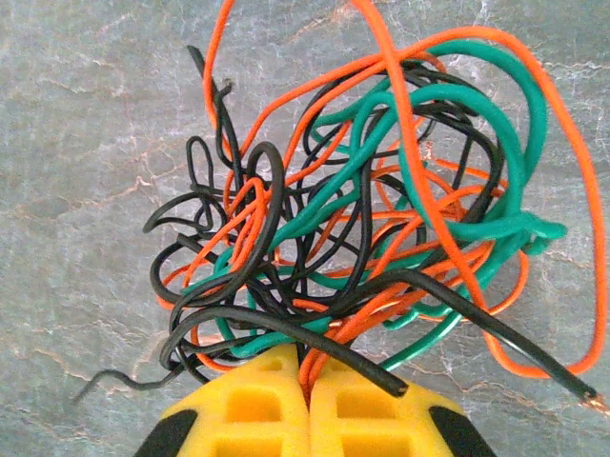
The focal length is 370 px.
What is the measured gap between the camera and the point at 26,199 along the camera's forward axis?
0.900ft

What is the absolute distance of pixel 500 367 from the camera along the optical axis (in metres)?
0.138

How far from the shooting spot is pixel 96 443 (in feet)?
0.716

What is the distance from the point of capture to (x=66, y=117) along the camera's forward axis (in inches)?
10.42

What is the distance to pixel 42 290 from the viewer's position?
255mm

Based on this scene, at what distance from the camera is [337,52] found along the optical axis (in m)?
0.179

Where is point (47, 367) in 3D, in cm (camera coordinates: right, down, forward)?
(-17.3, 9.4, 24.4)

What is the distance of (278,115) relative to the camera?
0.622 feet

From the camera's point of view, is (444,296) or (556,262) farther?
(556,262)

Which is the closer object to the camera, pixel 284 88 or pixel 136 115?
pixel 284 88

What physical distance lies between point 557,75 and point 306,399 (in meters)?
0.148

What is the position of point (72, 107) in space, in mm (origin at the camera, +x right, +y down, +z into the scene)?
(-168, -84, 263)

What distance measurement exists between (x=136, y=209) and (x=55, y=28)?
6.92 inches

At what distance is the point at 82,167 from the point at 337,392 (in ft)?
0.832

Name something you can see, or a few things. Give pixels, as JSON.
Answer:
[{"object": "cables", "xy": [372, 219]}]

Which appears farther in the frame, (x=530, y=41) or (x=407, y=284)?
(x=530, y=41)

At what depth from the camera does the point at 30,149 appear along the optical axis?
27.9cm

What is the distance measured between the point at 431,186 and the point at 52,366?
0.260 metres
